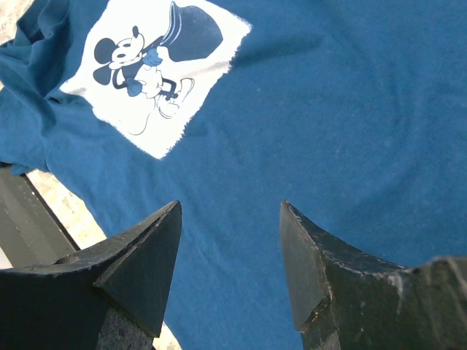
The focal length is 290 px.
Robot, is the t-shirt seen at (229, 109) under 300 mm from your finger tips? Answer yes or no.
Yes

